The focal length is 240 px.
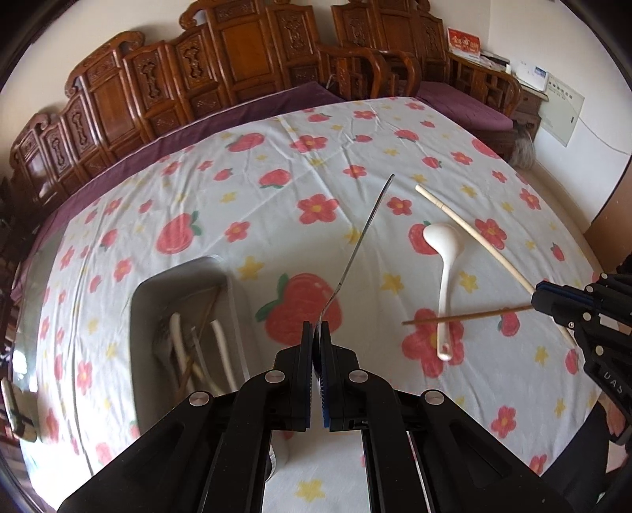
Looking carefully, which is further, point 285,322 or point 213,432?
point 285,322

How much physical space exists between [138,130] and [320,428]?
1.340 metres

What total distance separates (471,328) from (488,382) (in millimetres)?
61

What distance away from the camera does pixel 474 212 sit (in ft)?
0.944

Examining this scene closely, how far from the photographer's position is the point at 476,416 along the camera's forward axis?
0.162 meters

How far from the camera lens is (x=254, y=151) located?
411mm

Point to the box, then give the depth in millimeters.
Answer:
(233, 292), 204 millimeters

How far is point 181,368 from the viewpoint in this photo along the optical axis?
0.205m

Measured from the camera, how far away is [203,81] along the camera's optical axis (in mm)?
769

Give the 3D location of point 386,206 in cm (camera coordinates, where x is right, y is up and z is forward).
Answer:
(9.3, 8.1, 30.3)

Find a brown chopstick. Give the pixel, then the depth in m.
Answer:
(466, 316), 0.213 m

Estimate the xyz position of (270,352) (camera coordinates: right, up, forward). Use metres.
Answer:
(-0.043, -0.080, 0.220)

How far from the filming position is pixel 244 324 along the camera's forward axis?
0.209m

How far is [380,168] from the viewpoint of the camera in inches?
13.70

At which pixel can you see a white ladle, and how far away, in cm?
(444, 276), 23.6 cm

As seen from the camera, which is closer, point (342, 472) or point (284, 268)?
point (342, 472)

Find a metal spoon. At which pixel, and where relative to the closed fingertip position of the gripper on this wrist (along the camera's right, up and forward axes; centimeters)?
[365,233], offset (6.0, 7.7, 15.2)

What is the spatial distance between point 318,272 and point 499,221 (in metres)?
0.278

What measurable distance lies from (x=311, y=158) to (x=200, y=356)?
334mm

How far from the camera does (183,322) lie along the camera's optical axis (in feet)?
0.790

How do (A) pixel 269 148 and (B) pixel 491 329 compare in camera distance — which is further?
(A) pixel 269 148
